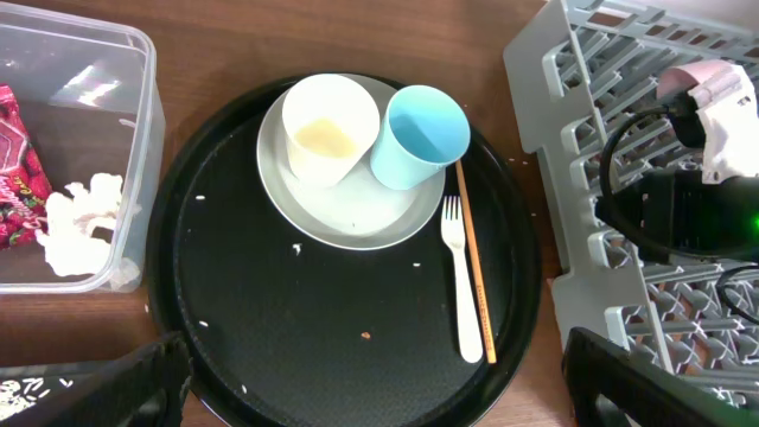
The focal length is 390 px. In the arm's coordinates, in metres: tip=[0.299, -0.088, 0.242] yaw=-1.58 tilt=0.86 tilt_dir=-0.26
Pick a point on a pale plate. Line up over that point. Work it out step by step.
Pale plate: at (359, 215)
Where the gripper would land: (293, 357)
Gap right in the image ~ 0.051 m
Gap up in the image ~ 0.129 m
Image right, in the arm's axes = (cos(yaw), sin(yaw)) = (cos(-1.58), sin(-1.58)) = (-0.009, -1.000)
Image up, in the arm's axes = (-sin(yaw), cos(yaw)) = (1.000, -0.009)
Move = gap right * image right + gap up * image up = 0.051 * (-0.009, -1.000) + 0.129 * (1.000, -0.009) = (0.129, -0.052) m
Goal = tip + move = (0.299, -0.088) + (0.129, -0.052) = (0.428, -0.140) m
Length of the move = sqrt(0.129**2 + (-0.052)**2) = 0.139 m
Lined up already (within 0.02 m)? 0.139 >= 0.02, so no
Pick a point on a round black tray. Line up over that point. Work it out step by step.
Round black tray: at (317, 327)
Where the gripper would land: (293, 357)
Gap right in the image ~ 0.018 m
Gap up in the image ~ 0.024 m
Image right, in the arm's axes = (cos(yaw), sin(yaw)) = (cos(-1.58), sin(-1.58)) = (-0.009, -1.000)
Image up, in the arm's axes = (-sin(yaw), cos(yaw)) = (1.000, -0.009)
Move = gap right * image right + gap up * image up = 0.018 * (-0.009, -1.000) + 0.024 * (1.000, -0.009) = (0.024, -0.018) m
Goal = tip + move = (0.299, -0.088) + (0.024, -0.018) = (0.323, -0.106) m
Length of the move = sqrt(0.024**2 + (-0.018)**2) = 0.030 m
Lined up already (within 0.02 m)? 0.030 >= 0.02, so no
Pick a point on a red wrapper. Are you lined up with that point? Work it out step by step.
Red wrapper: at (25, 185)
Where the gripper would land: (293, 357)
Gap right in the image ~ -0.216 m
Gap up in the image ~ 0.121 m
Image right, in the arm's axes = (cos(yaw), sin(yaw)) = (cos(-1.58), sin(-1.58)) = (-0.009, -1.000)
Image up, in the arm's axes = (-sin(yaw), cos(yaw)) = (1.000, -0.009)
Move = gap right * image right + gap up * image up = -0.216 * (-0.009, -1.000) + 0.121 * (1.000, -0.009) = (0.123, 0.215) m
Goal = tip + move = (0.299, -0.088) + (0.123, 0.215) = (0.422, 0.127) m
Length of the move = sqrt(0.123**2 + 0.215**2) = 0.248 m
Lined up (within 0.02 m)? 0.248 >= 0.02, so no
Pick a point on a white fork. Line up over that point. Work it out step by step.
White fork: at (452, 225)
Where the gripper would land: (293, 357)
Gap right in the image ~ 0.149 m
Gap up in the image ~ 0.128 m
Image right, in the arm's axes = (cos(yaw), sin(yaw)) = (cos(-1.58), sin(-1.58)) = (-0.009, -1.000)
Image up, in the arm's axes = (-sin(yaw), cos(yaw)) = (1.000, -0.009)
Move = gap right * image right + gap up * image up = 0.149 * (-0.009, -1.000) + 0.128 * (1.000, -0.009) = (0.127, -0.150) m
Goal = tip + move = (0.299, -0.088) + (0.127, -0.150) = (0.426, -0.238) m
Length of the move = sqrt(0.127**2 + (-0.150)**2) = 0.197 m
Lined up already (within 0.02 m)? 0.197 >= 0.02, so no
